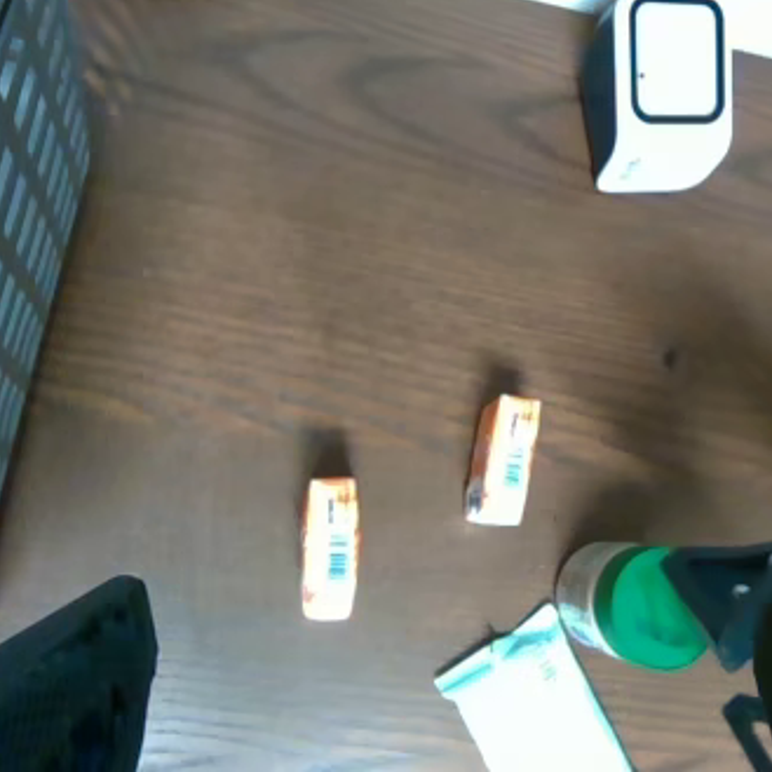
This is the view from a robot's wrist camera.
In the direction the gripper is pointing, how far off is the green lid? 22.0 cm.
Does the end effector need a leftward or rightward shift to align with the green lid? Right.
